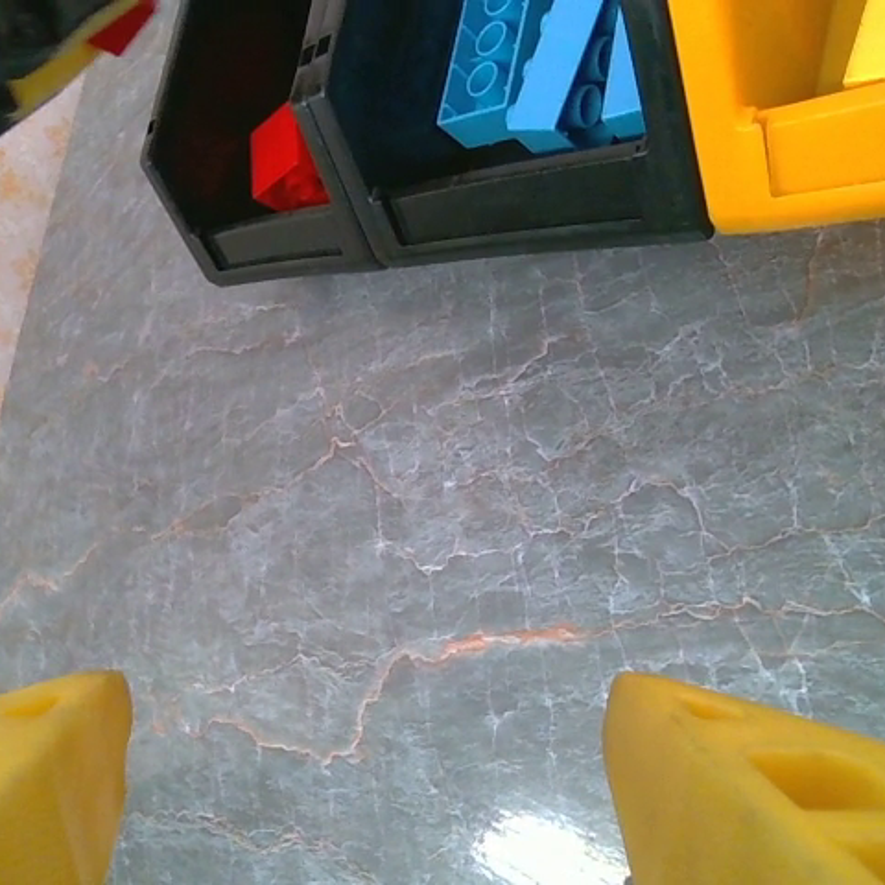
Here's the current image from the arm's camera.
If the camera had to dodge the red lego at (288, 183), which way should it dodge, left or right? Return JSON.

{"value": "right"}

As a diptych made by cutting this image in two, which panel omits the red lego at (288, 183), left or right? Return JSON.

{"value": "right"}

